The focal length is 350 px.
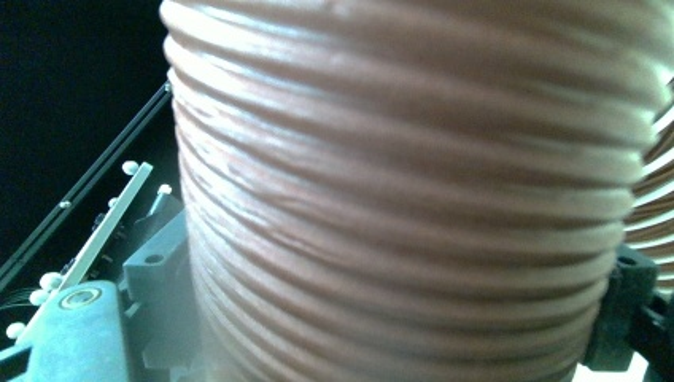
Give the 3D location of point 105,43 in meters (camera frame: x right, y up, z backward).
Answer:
(-0.704, 0.448, -1.046)

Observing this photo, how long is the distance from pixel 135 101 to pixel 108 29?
21.9 centimetres

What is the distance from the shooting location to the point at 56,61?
3.224 feet

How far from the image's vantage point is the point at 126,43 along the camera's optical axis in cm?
107.6

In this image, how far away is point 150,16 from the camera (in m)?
1.104

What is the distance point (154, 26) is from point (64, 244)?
733mm

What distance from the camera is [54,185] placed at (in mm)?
1012

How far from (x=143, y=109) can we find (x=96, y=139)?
16.8cm

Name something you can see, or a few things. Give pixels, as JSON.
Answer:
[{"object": "ribbed wall", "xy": [414, 207]}]

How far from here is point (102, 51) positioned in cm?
104.5

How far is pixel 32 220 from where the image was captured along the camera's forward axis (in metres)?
0.993

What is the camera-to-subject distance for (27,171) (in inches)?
38.43

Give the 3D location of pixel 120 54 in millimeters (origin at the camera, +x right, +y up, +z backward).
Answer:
(-675, 423, -1070)

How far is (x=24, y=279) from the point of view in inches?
38.04

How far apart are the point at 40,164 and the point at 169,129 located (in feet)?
1.186
